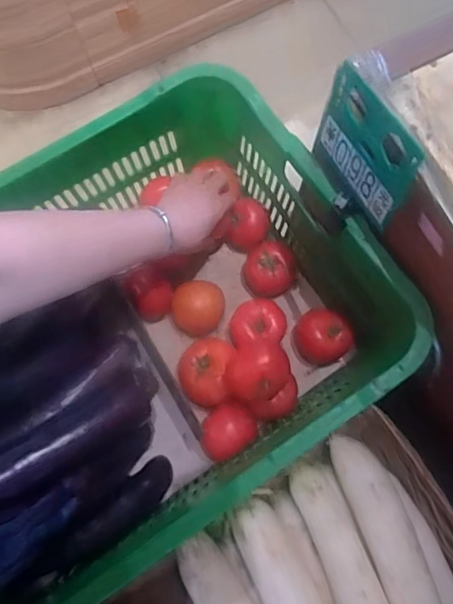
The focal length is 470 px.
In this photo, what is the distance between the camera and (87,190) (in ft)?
1.97

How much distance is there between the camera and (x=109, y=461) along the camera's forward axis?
54.6 centimetres

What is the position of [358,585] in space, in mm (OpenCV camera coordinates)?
(140, 298, 516)

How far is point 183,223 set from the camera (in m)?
0.54

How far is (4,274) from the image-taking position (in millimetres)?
345

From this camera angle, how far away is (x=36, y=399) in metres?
0.53

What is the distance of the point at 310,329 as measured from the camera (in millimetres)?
607

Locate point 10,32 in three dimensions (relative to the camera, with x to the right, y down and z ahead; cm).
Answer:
(-53.0, -66.1, 113.6)

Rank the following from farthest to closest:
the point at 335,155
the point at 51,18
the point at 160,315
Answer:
1. the point at 51,18
2. the point at 160,315
3. the point at 335,155

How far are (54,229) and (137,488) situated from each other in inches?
12.80

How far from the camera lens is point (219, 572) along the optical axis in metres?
0.53

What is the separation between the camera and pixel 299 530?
56.6cm

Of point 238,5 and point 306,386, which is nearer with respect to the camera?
point 306,386

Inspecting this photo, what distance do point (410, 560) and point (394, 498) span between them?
5.9 centimetres

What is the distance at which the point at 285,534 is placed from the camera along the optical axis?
0.56 meters

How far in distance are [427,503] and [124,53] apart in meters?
1.33

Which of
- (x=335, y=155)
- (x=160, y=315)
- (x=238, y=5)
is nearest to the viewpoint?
(x=335, y=155)

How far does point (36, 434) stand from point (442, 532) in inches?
18.46

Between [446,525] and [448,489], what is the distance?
0.189ft

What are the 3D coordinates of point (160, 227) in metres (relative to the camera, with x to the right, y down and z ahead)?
(-0.069, -0.078, 0.493)

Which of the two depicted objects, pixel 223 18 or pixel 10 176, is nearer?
pixel 10 176

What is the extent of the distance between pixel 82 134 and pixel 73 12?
852 mm

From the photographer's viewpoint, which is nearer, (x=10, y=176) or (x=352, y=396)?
(x=352, y=396)
